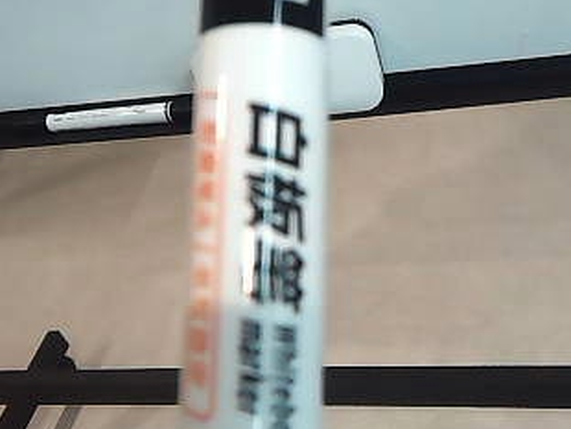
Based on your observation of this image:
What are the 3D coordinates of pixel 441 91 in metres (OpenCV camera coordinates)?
(0.104, -0.082, 0.551)

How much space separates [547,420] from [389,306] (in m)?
0.32

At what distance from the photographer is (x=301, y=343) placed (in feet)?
0.31

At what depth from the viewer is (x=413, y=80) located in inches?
21.98

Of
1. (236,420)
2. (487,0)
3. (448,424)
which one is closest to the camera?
(236,420)

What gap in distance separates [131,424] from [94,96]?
2.630 ft

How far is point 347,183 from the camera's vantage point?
1604mm

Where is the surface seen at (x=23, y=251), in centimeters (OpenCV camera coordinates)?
(-53.7, 7.5, 175.9)

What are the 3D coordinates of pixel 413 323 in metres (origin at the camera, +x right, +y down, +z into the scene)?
(0.200, 0.170, 1.302)

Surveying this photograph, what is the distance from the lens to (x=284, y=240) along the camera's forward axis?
0.09 meters

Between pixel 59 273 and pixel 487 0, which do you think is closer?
pixel 487 0

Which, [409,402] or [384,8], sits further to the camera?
[409,402]

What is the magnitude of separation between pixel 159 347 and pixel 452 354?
0.50m

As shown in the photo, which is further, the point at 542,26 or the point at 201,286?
the point at 542,26

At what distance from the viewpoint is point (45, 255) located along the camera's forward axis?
1731 mm

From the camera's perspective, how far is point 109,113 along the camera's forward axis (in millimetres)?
644

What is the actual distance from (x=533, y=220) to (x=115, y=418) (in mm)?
752

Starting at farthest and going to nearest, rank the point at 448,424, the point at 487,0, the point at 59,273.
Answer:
the point at 59,273
the point at 448,424
the point at 487,0

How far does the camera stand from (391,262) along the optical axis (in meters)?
1.41

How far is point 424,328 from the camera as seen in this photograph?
4.216 feet

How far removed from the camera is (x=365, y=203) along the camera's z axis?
154.6 centimetres

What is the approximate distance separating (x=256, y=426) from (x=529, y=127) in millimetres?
1551
